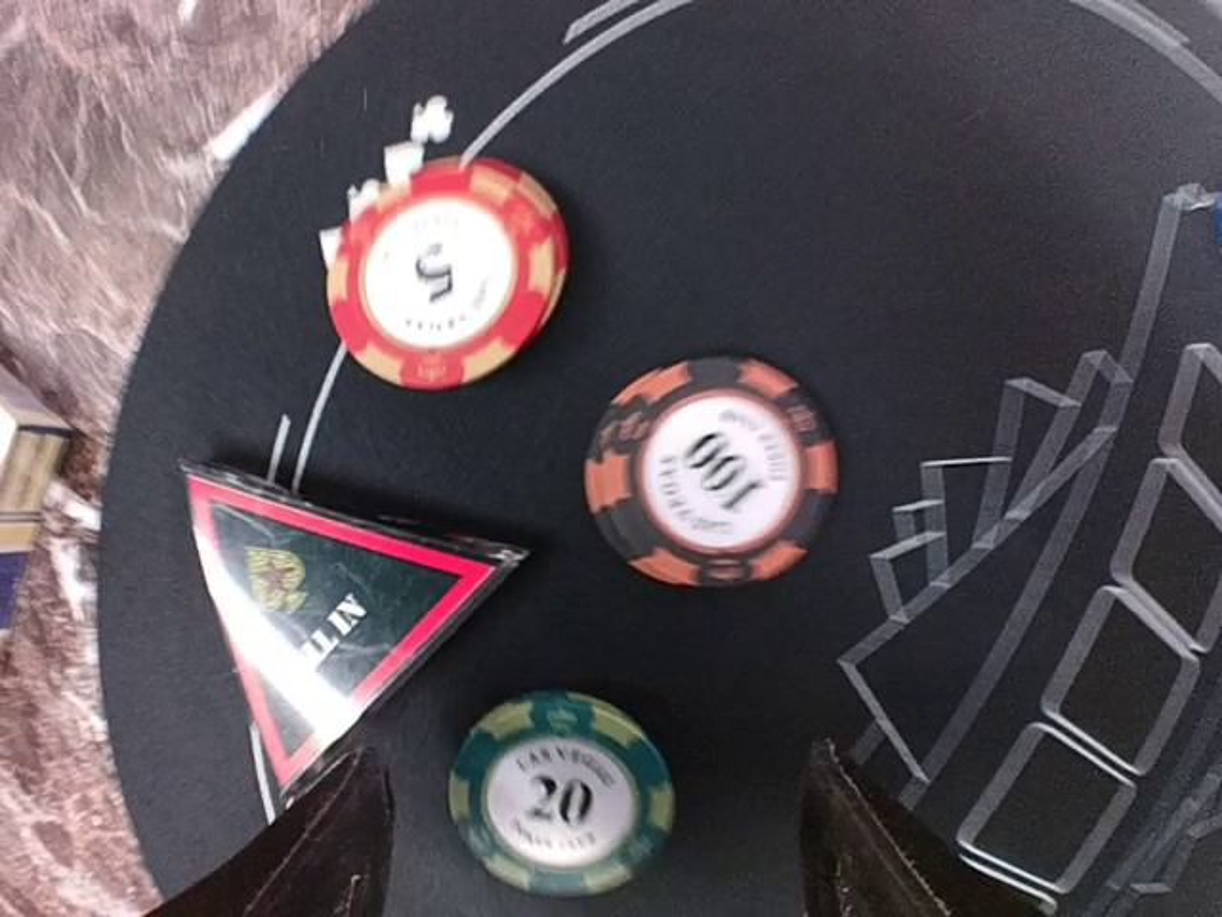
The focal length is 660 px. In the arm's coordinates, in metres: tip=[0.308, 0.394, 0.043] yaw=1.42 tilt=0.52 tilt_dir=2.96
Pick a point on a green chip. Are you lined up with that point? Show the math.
Green chip: at (562, 791)
Where the gripper would land: (595, 765)
Error right in the image: about -0.006 m
Error up in the image: about -0.005 m
Image right, in the arm's axes = (cos(yaw), sin(yaw)) = (cos(1.42), sin(1.42)) = (0.150, 0.989)
Image up, in the arm's axes = (-sin(yaw), cos(yaw)) = (-0.989, 0.150)
Move = error right * image right + error up * image up = -0.006 * (0.150, 0.989) + (-0.005) * (-0.989, 0.150) = (0.004, -0.007) m
Goal = tip + move = (0.308, 0.394) + (0.004, -0.007) = (0.312, 0.387) m
Length of the move = sqrt(0.004^2 + (-0.007)^2) = 0.008 m
Lined up (within 0.02 m)? 0.008 < 0.02, so yes
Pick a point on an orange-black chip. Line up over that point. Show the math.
Orange-black chip: at (711, 469)
Where the gripper would land: (595, 765)
Error right in the image: about 0.019 m
Error up in the image: about 0.052 m
Image right, in the arm's axes = (cos(yaw), sin(yaw)) = (cos(1.42), sin(1.42)) = (0.150, 0.989)
Image up, in the arm's axes = (-sin(yaw), cos(yaw)) = (-0.989, 0.150)
Move = error right * image right + error up * image up = 0.019 * (0.150, 0.989) + 0.052 * (-0.989, 0.150) = (-0.049, 0.027) m
Goal = tip + move = (0.308, 0.394) + (-0.049, 0.027) = (0.259, 0.421) m
Length of the move = sqrt((-0.049)^2 + 0.027^2) = 0.056 m
Already lined up (within 0.02 m)? 0.056 >= 0.02, so no
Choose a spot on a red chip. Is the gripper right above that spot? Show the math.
Red chip: at (447, 268)
Where the gripper would land: (595, 765)
Error right in the image: about -0.025 m
Error up in the image: about 0.085 m
Image right, in the arm's axes = (cos(yaw), sin(yaw)) = (cos(1.42), sin(1.42)) = (0.150, 0.989)
Image up, in the arm's axes = (-sin(yaw), cos(yaw)) = (-0.989, 0.150)
Move = error right * image right + error up * image up = -0.025 * (0.150, 0.989) + 0.085 * (-0.989, 0.150) = (-0.088, -0.012) m
Goal = tip + move = (0.308, 0.394) + (-0.088, -0.012) = (0.220, 0.382) m
Length of the move = sqrt((-0.088)^2 + (-0.012)^2) = 0.089 m
Lined up (within 0.02 m)? 0.089 >= 0.02, so no
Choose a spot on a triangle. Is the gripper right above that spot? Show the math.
Triangle: at (325, 612)
Where the gripper would land: (595, 765)
Error right in the image: about -0.047 m
Error up in the image: about 0.026 m
Image right, in the arm's axes = (cos(yaw), sin(yaw)) = (cos(1.42), sin(1.42)) = (0.150, 0.989)
Image up, in the arm's axes = (-sin(yaw), cos(yaw)) = (-0.989, 0.150)
Move = error right * image right + error up * image up = -0.047 * (0.150, 0.989) + 0.026 * (-0.989, 0.150) = (-0.033, -0.043) m
Goal = tip + move = (0.308, 0.394) + (-0.033, -0.043) = (0.275, 0.351) m
Length of the move = sqrt((-0.033)^2 + (-0.043)^2) = 0.054 m
Lined up (within 0.02 m)? 0.054 >= 0.02, so no
